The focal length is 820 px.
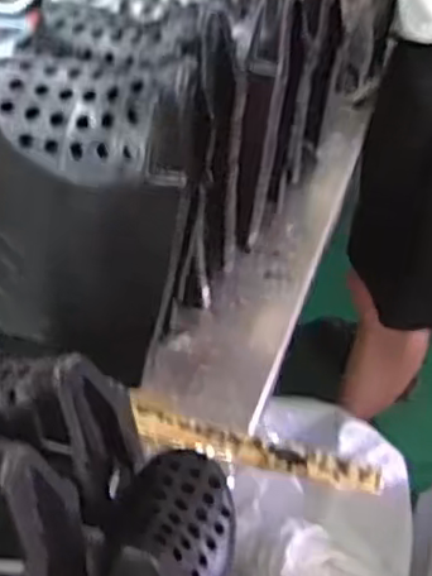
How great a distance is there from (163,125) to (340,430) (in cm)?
80.5

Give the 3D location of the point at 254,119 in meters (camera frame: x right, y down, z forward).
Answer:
(0.028, -0.124, 0.633)

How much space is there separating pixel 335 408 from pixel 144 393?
0.679 m

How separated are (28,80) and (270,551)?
567 mm

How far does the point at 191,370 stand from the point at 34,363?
209 millimetres

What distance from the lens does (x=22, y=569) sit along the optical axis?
369mm

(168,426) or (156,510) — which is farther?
(168,426)

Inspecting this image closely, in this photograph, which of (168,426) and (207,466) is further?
(168,426)

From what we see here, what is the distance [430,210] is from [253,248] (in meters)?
0.289

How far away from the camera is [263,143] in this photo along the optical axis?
2.114 ft

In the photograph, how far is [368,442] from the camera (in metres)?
1.169

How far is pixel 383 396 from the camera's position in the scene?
1.231 meters

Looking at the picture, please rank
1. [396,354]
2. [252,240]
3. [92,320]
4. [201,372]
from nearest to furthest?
[92,320] → [201,372] → [252,240] → [396,354]

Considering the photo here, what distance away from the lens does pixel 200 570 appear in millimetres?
446

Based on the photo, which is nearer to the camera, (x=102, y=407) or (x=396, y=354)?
(x=102, y=407)

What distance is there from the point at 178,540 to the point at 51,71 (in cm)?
27.6

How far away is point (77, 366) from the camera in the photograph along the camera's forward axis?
16.38 inches

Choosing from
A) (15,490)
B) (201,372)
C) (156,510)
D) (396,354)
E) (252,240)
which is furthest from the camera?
(396,354)

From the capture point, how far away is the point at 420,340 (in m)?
1.161

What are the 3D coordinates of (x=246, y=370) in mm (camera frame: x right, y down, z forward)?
(23, 63, 622)

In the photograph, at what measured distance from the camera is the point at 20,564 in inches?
14.49

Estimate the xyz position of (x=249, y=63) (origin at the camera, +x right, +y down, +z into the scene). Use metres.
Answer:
(0.024, -0.160, 0.618)

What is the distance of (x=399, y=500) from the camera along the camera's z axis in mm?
1122
